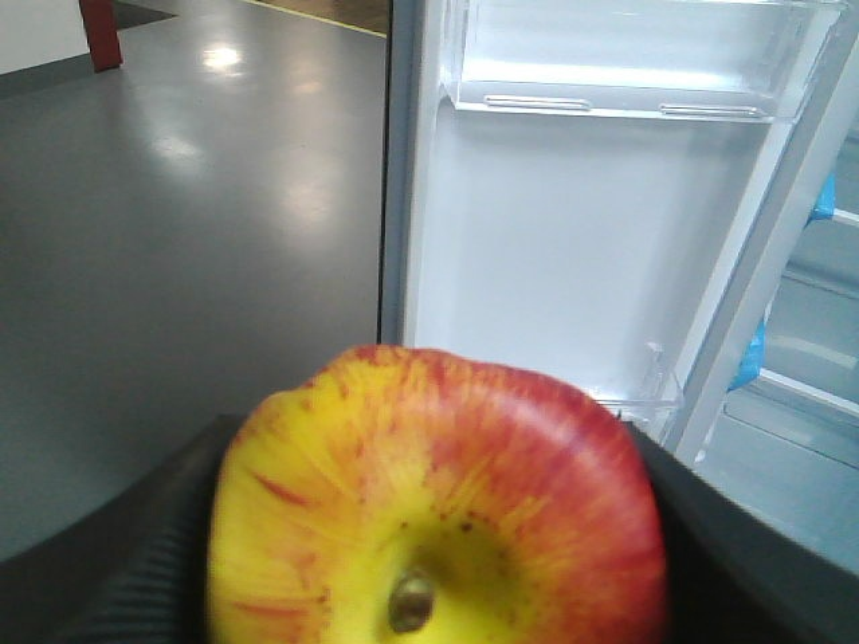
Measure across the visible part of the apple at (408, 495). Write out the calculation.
True size ≈ 5.7 cm
Edge pixels: (216, 495), (651, 495)
Apparent size = 651 − 216 = 435 px
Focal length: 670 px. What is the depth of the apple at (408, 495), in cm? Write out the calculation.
Depth = focal length × true size / apparent size = 670 × 5.7 / 435 = 8.8 cm
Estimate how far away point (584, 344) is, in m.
0.740
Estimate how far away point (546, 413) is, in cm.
9.2
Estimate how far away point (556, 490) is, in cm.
8.7
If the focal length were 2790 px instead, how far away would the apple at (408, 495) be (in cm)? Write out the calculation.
Depth = focal length × true size / apparent size = 2790 × 5.7 / 435 = 36.6 cm
